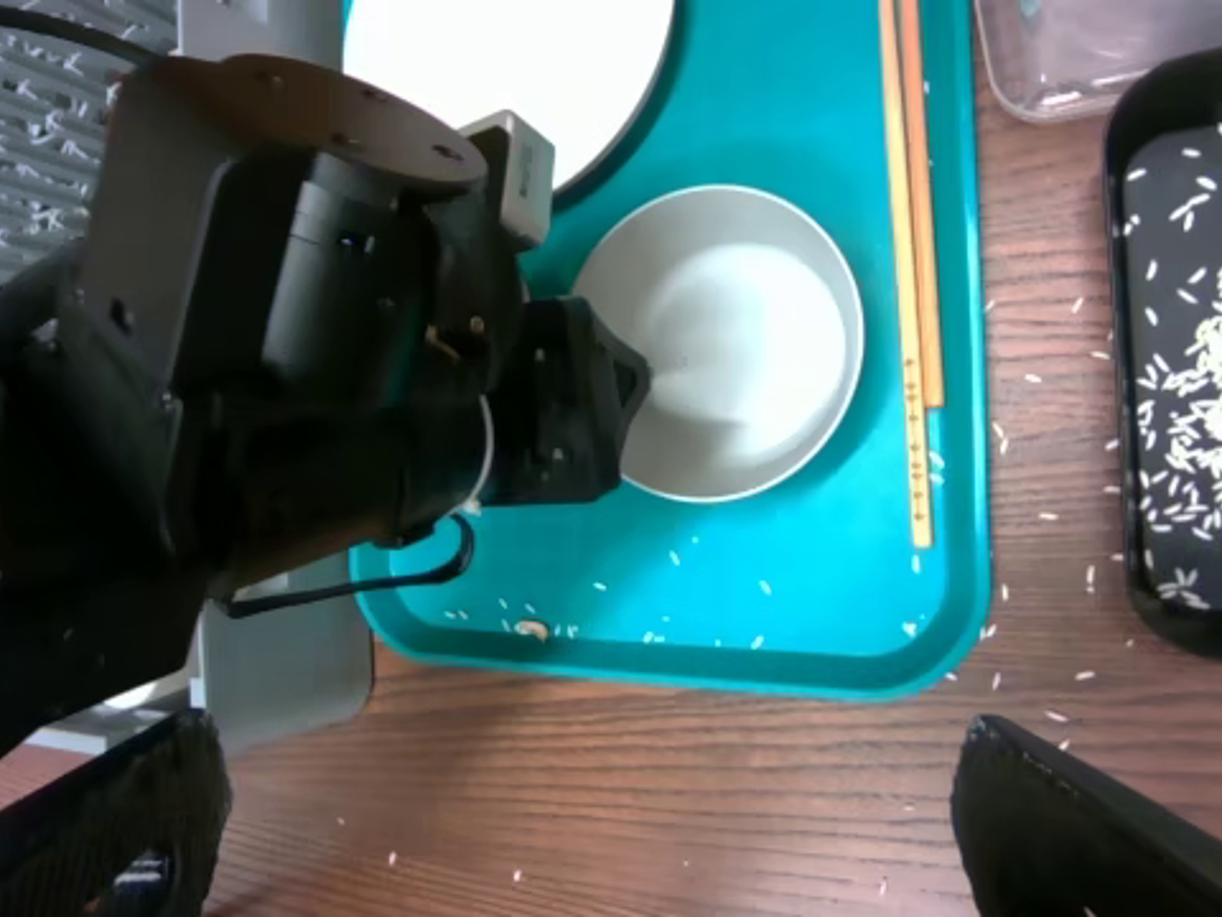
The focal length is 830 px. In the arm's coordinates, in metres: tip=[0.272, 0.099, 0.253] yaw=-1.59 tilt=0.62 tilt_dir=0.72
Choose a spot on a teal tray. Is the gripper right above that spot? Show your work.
Teal tray: pixel (861, 622)
Going straight down, the gripper lands at: (870, 552)
Gap right in the picture ≈ -0.003 m
Gap up in the picture ≈ -0.028 m
Picture right, in the arm's axes = (cos(yaw), sin(yaw)) = (cos(-1.59), sin(-1.59)) = (-0.019, -1.000)
Picture up, in the arm's axes = (-sin(yaw), cos(yaw)) = (1.000, -0.019)
Move = gap right · picture right + gap up · picture up = -0.003 · (-0.019, -1.000) + (-0.028) · (1.000, -0.019) = (-0.028, 0.004) m
New position = tip + move = (0.272, 0.099) + (-0.028, 0.004) = (0.244, 0.103) m
Length of the move = √((-0.028)² + 0.004²) = 0.028 m
Lined up (within 0.02 m)? 0.028 ≥ 0.02, so no
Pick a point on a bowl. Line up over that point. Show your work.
Bowl: pixel (714, 281)
Going straight down, the gripper lands at: (870, 552)
Gap right in the picture ≈ -0.065 m
Gap up in the picture ≈ 0.114 m
Picture right, in the arm's axes = (cos(yaw), sin(yaw)) = (cos(-1.59), sin(-1.59)) = (-0.019, -1.000)
Picture up, in the arm's axes = (-sin(yaw), cos(yaw)) = (1.000, -0.019)
Move = gap right · picture right + gap up · picture up = -0.065 · (-0.019, -1.000) + 0.114 · (1.000, -0.019) = (0.115, 0.063) m
New position = tip + move = (0.272, 0.099) + (0.115, 0.063) = (0.387, 0.162) m
Length of the move = √(0.115² + 0.063²) = 0.131 m
Lined up already (within 0.02 m)? 0.131 ≥ 0.02, so no
